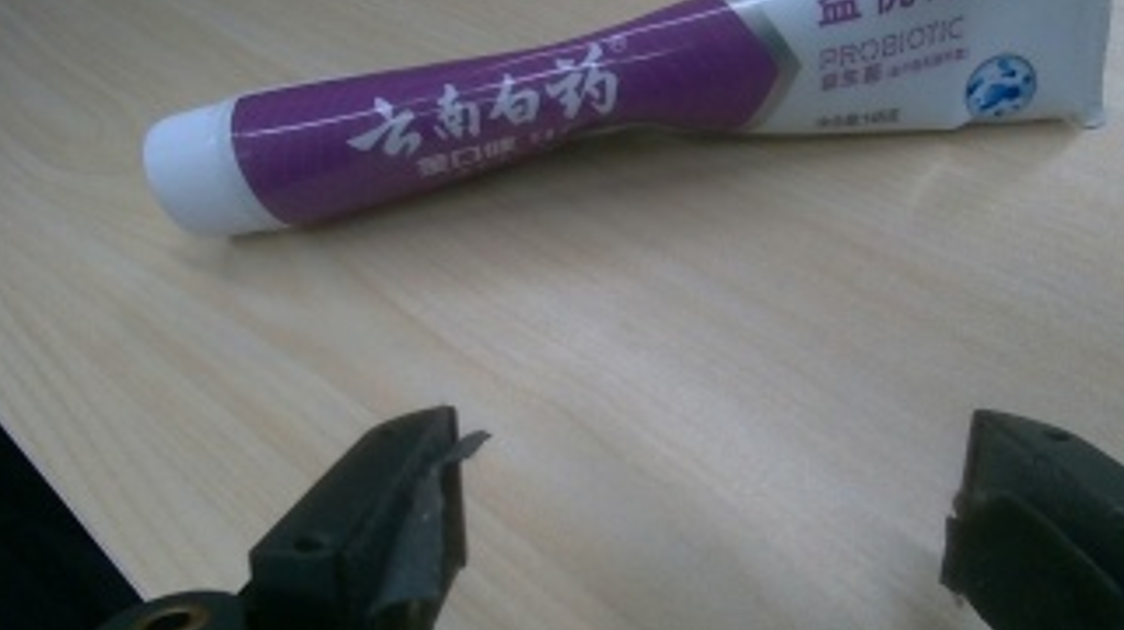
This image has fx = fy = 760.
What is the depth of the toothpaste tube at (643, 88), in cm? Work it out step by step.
Real span ≈ 19.4 cm
Edges: (144, 153), (1109, 29)
Apparent span = √((1109 − 144)² + (153 − 29)²) = 973 px
Depth = focal length × real span ÷ apparent span = 760 × 19.4 ÷ 973 = 15.2 cm
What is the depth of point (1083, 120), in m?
0.153
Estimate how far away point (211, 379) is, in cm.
16.4
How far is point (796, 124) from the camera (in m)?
0.153
